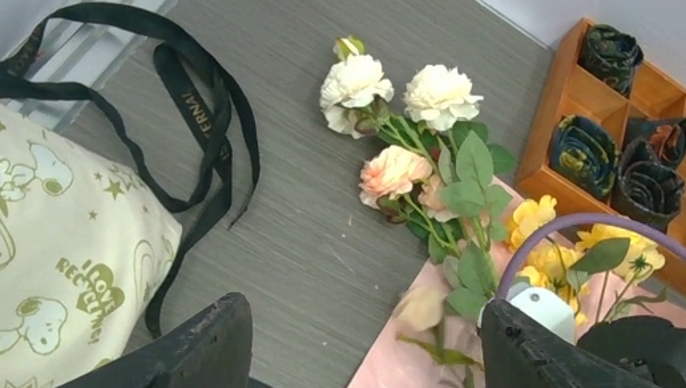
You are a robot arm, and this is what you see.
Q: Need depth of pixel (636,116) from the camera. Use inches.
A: It's about 26.9 inches away.
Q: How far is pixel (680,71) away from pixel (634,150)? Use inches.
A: Best guess: 7.4 inches.
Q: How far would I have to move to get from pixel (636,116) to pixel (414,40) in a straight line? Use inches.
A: Roughly 11.2 inches in a straight line.
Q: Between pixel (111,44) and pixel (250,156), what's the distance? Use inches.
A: approx 6.3 inches
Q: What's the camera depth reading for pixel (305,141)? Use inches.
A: It's 21.8 inches away.
